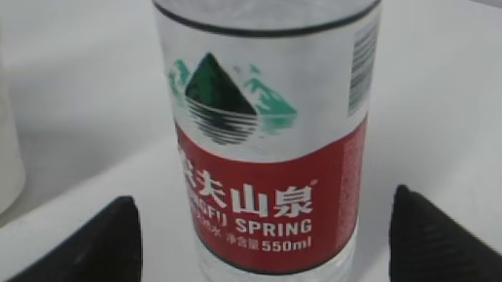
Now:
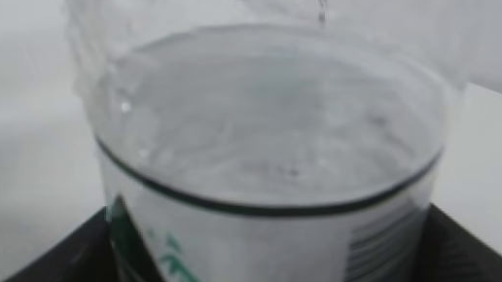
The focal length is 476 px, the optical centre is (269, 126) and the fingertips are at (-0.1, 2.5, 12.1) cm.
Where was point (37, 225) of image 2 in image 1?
[107, 129]
